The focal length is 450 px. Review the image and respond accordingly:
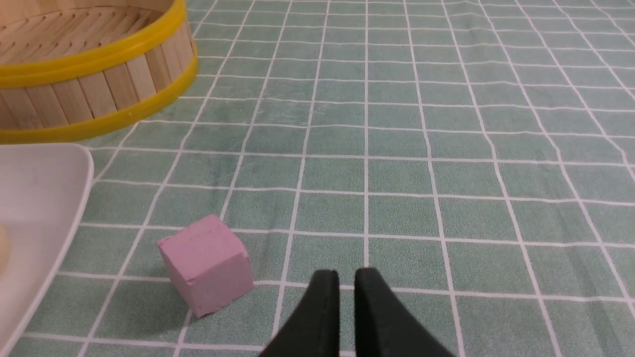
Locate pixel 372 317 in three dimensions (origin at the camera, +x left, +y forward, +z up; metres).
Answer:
(-0.009, 0.089, -0.026)

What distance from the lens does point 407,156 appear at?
359 mm

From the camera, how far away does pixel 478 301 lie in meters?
0.260

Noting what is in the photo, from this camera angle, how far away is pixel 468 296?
0.860 ft

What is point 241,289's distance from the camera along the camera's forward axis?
10.14 inches

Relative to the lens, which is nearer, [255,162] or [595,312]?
[595,312]

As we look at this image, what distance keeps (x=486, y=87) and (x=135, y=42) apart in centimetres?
32.0

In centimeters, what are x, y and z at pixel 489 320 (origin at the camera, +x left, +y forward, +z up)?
(-9.0, 25.0, -7.4)

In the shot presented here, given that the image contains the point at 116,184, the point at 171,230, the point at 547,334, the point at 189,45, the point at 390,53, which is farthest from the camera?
the point at 390,53

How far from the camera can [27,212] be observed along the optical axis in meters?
0.303

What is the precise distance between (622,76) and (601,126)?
0.104 metres

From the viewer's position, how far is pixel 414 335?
0.082 m

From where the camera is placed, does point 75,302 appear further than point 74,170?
No

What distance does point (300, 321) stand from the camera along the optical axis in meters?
0.088

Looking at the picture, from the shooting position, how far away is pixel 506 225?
0.304 meters

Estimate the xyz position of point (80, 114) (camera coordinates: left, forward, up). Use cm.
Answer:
(19.9, 36.4, 5.9)

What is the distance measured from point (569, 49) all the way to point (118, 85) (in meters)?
0.460

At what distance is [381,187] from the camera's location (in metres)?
0.333

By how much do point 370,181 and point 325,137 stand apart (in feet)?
0.217

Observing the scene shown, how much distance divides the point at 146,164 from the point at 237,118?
0.090 m

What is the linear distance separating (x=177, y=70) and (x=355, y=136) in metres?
0.179

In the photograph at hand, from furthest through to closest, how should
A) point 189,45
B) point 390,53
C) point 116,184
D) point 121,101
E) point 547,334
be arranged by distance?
point 390,53
point 189,45
point 121,101
point 116,184
point 547,334

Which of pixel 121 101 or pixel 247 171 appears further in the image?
pixel 121 101
